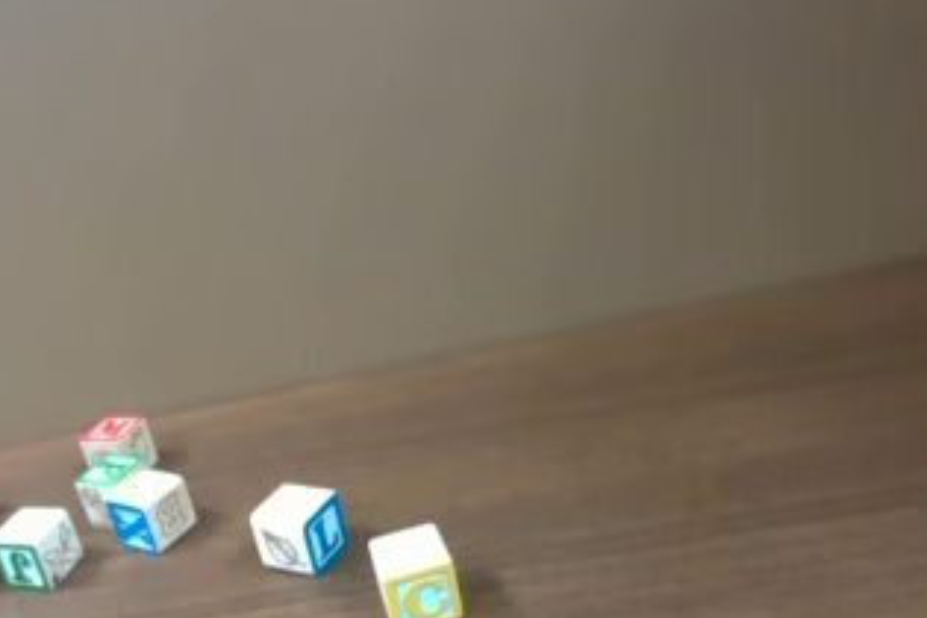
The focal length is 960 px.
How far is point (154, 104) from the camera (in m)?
0.558
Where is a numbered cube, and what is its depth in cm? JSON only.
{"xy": [298, 522], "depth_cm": 43.1}
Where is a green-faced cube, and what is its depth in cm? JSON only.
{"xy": [36, 548], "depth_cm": 46.7}
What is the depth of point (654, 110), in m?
0.570
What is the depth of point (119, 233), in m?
0.590
